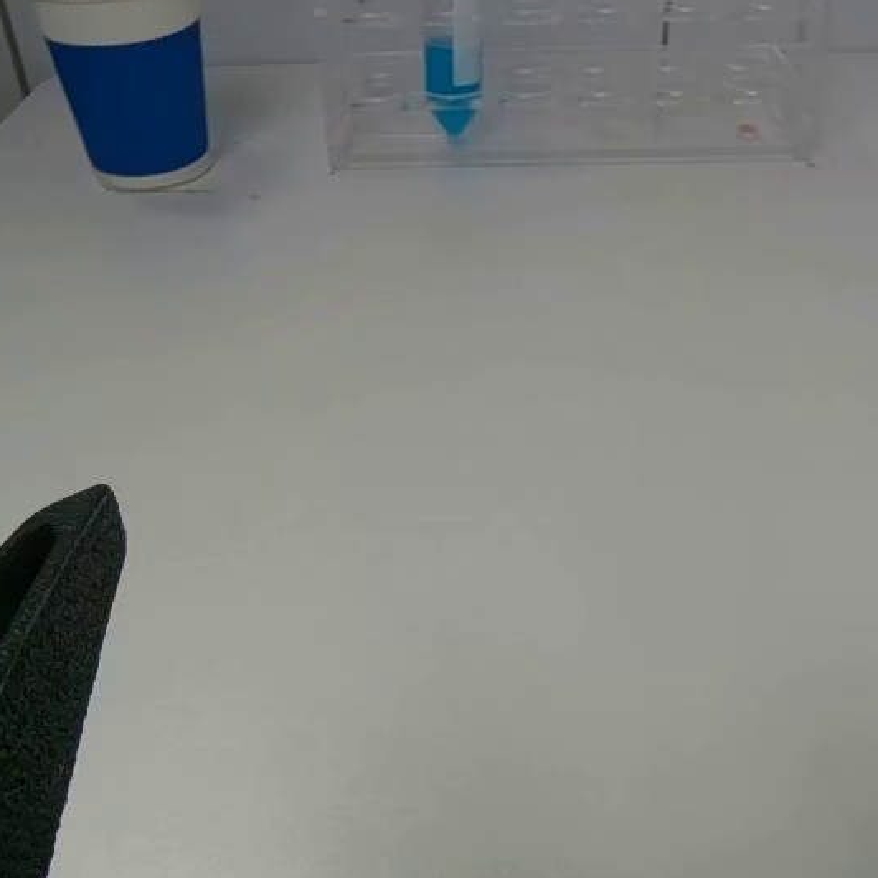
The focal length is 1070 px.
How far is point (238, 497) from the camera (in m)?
0.33
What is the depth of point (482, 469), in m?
0.34
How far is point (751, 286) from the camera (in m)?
0.42
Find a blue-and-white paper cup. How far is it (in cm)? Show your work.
Pixel: (122, 35)
Edges: (59, 78), (202, 67)
Size in pixels = √((202 - 59)² + (78 - 67)²) = 143 px
Actual size ≈ 6.5 cm
Depth = focal length × actual size / size in pixels = 1070 × 6.5 / 143 = 48.6 cm
